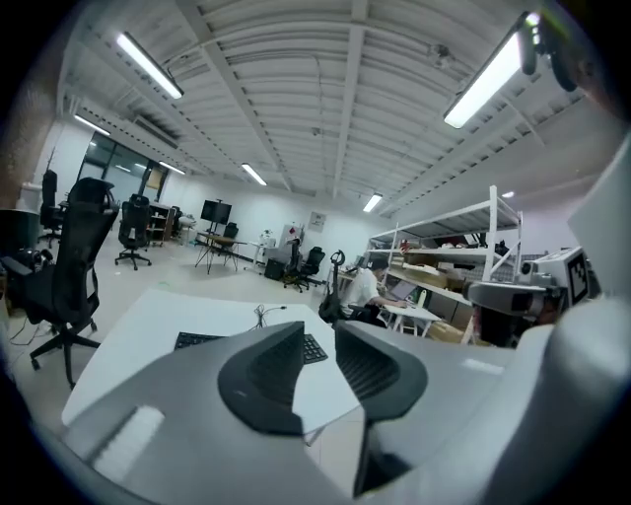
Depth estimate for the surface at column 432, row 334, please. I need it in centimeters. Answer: ~106.0 centimeters
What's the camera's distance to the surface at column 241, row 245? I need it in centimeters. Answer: ~458.6 centimeters
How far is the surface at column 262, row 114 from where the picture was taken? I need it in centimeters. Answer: ~180.0 centimeters
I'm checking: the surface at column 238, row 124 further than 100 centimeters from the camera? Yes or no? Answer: yes
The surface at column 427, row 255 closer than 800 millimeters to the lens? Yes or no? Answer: no
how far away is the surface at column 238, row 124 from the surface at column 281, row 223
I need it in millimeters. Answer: ~2885 millimeters
